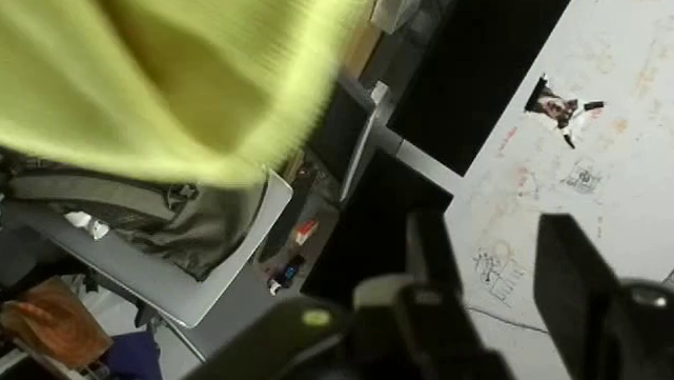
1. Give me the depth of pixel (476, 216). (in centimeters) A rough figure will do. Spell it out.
three hundred thirty-three centimetres
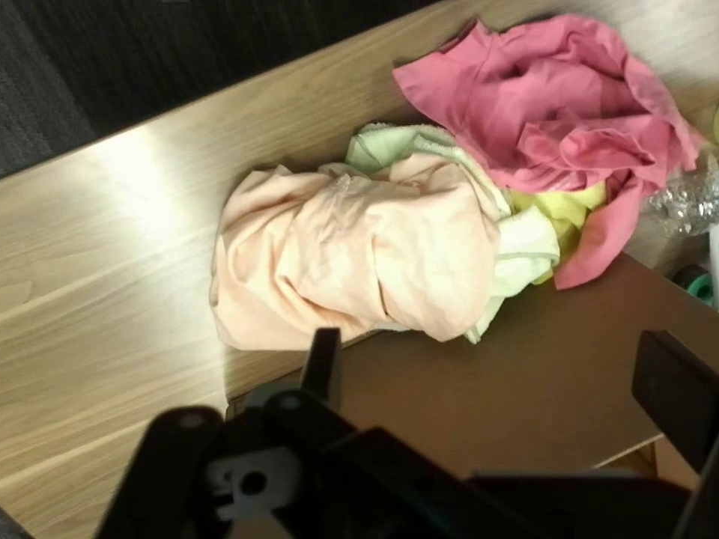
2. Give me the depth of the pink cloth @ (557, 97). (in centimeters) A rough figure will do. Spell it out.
fifty-one centimetres
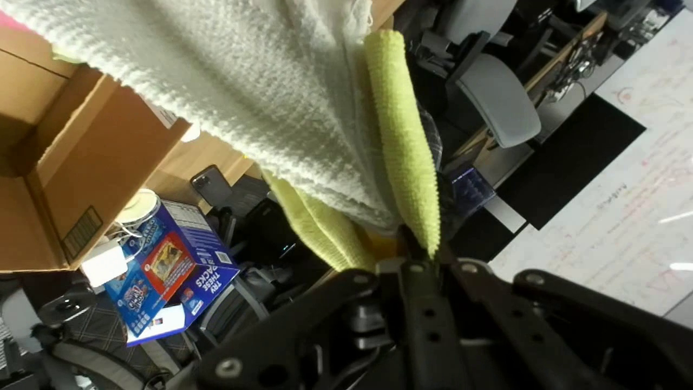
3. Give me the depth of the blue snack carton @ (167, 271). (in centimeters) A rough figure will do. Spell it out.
eighty-eight centimetres
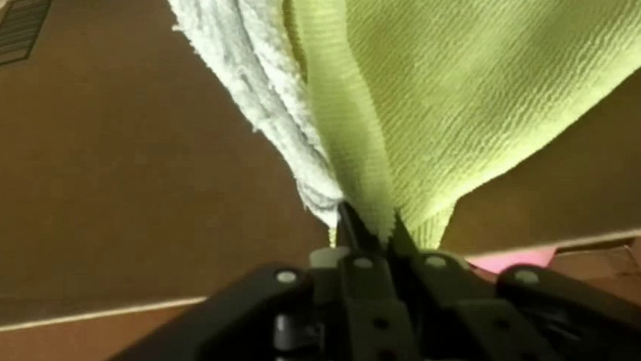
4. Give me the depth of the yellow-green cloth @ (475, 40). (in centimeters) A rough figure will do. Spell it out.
seventeen centimetres
